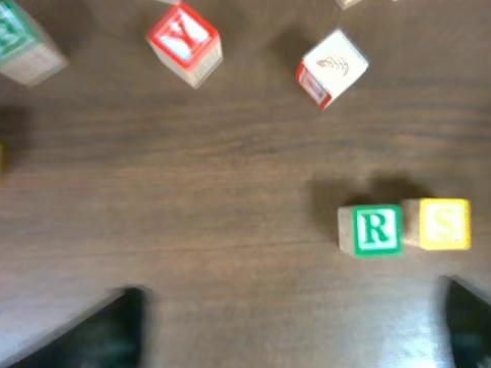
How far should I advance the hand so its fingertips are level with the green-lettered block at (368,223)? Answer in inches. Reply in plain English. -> Along where the gripper points, the separation between its tips and the green-lettered block at (368,223) is 3.8 in.
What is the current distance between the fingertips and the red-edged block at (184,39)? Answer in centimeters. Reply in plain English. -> The Euclidean distance from the gripper fingertips to the red-edged block at (184,39) is 16.3 cm.
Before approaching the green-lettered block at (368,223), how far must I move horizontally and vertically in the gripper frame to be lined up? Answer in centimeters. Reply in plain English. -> The sideways and vertical offset from the gripper's axis to the green-lettered block at (368,223) is 5.1 cm right and 3.6 cm down.
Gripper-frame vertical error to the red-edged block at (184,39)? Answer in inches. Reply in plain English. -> The TCP, moving up or down in the tool frame to center on the red-edged block at (184,39), needs to go 2.5 in up.
